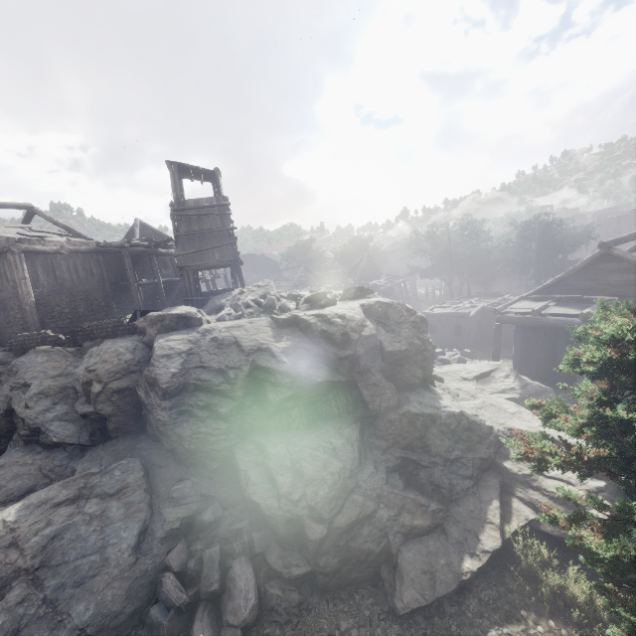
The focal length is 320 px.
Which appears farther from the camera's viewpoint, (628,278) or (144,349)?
(628,278)

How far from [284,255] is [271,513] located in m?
75.0

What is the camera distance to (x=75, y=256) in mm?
20203

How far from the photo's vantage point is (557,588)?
7.60m

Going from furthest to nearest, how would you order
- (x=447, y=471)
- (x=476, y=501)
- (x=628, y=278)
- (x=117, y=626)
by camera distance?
(x=628, y=278)
(x=447, y=471)
(x=476, y=501)
(x=117, y=626)

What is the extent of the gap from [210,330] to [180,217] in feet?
35.8

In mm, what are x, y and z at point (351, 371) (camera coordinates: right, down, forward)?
(1122, 1792, 10719)

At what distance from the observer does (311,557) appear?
7.75m

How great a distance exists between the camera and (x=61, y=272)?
1923cm

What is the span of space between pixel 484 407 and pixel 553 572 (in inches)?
249

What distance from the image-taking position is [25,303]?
17.0m

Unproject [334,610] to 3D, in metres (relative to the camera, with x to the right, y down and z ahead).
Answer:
(0.39, 6.93, 7.53)

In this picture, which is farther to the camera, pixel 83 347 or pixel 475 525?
pixel 83 347

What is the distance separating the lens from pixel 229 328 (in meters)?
11.3

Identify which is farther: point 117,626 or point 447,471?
point 447,471

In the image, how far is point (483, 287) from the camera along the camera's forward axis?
47.2m

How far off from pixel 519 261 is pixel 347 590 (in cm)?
3857

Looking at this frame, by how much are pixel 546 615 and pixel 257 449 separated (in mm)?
7837

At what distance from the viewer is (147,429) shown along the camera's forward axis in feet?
36.2

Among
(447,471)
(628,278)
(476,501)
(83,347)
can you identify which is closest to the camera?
(476,501)

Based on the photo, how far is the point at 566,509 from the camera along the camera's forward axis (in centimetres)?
856

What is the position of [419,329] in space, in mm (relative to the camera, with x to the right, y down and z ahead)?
(4134, 464, 12906)

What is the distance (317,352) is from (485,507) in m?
6.56
